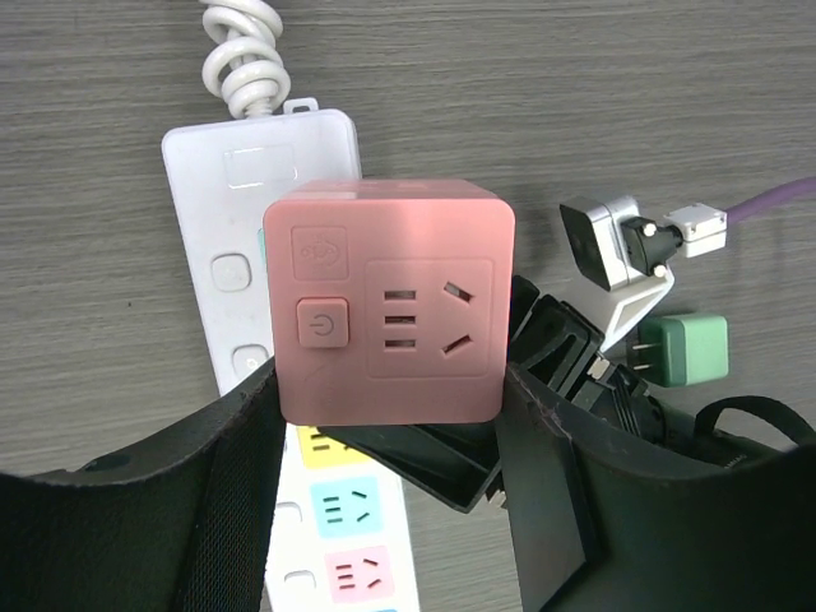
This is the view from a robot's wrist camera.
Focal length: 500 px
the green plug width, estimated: 5.6 cm.
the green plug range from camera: 29.7 cm.
